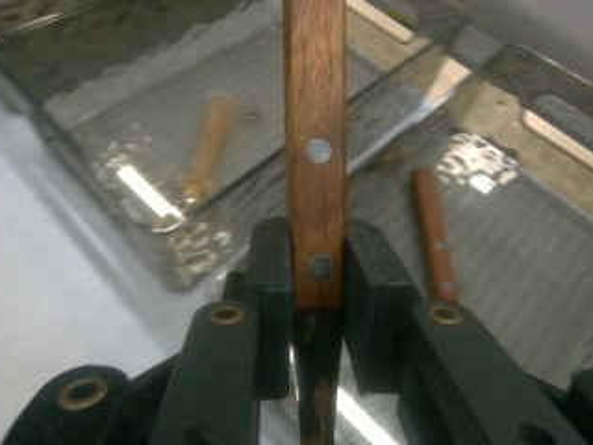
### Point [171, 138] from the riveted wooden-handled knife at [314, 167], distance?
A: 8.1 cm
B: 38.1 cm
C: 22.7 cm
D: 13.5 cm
C

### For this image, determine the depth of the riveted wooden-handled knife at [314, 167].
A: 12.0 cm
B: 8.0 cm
B

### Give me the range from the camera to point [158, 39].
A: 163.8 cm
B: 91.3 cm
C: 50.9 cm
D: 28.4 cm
D

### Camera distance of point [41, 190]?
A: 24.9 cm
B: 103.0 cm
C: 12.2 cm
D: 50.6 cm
A

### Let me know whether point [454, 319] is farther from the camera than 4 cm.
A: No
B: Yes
B

